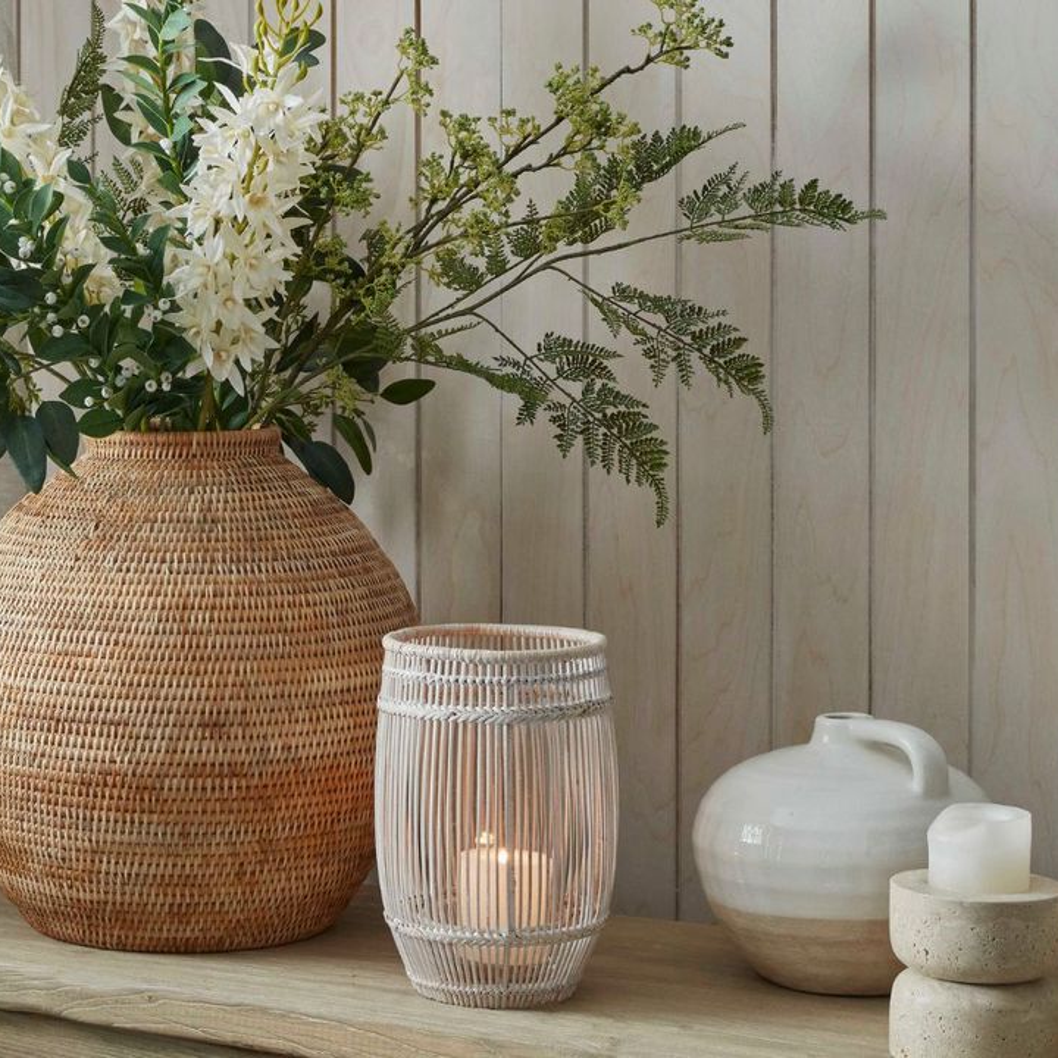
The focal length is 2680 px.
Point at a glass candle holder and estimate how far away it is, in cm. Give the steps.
Pixel: (495, 810)
Edges: (492, 625), (495, 1005)
Size in the image = √((495 − 492)² + (1005 − 625)²) = 380 px
Real size ≈ 26.6 cm
Distance from the camera = focal length × real size ÷ size in the image = 2680 × 26.6 ÷ 380 = 187.6 cm
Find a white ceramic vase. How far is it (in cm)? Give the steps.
Pixel: (823, 850)
Edges: (758, 970), (895, 722)
Size in the image = √((895 − 758)² + (970 − 722)²) = 283 px
Real size ≈ 20.2 cm
Distance from the camera = focal length × real size ÷ size in the image = 2680 × 20.2 ÷ 283 = 191.3 cm
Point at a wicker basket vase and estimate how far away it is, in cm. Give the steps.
Pixel: (171, 697)
Edges: (147, 949), (193, 434)
Size in the image = √((193 − 147)² + (949 − 434)²) = 517 px
Real size ≈ 38.6 cm
Distance from the camera = focal length × real size ÷ size in the image = 2680 × 38.6 ÷ 517 = 200.1 cm
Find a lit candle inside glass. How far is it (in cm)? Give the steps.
Pixel: (503, 897)
Edges: (490, 835), (513, 961)
Size in the image = √((513 − 490)² + (961 − 835)²) = 128 px
Real size ≈ 8.9 cm
Distance from the camera = focal length × real size ÷ size in the image = 2680 × 8.9 ÷ 128 = 186.3 cm
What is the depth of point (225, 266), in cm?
196.9
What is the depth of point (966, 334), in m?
2.098
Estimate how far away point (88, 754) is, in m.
1.971
